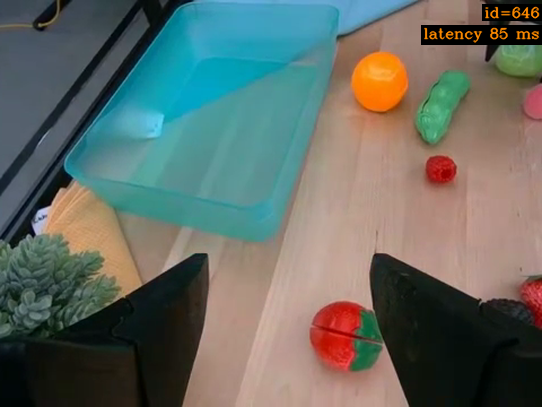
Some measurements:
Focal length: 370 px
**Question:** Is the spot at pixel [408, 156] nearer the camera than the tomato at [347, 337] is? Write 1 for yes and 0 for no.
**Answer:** 0

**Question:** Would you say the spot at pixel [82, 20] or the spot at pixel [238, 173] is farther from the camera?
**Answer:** The spot at pixel [82, 20].

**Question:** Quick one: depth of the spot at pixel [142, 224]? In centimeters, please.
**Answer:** Roughly 33.8 centimetres.

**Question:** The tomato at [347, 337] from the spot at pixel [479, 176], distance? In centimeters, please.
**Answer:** Roughly 19.4 centimetres.

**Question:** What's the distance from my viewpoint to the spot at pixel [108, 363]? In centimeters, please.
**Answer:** Roughly 5.0 centimetres.

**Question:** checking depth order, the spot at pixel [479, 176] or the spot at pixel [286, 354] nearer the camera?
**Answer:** The spot at pixel [286, 354].

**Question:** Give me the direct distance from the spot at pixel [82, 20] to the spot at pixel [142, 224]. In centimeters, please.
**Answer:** Roughly 254.3 centimetres.

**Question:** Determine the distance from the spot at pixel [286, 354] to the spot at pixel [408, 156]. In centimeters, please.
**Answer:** Roughly 20.7 centimetres.

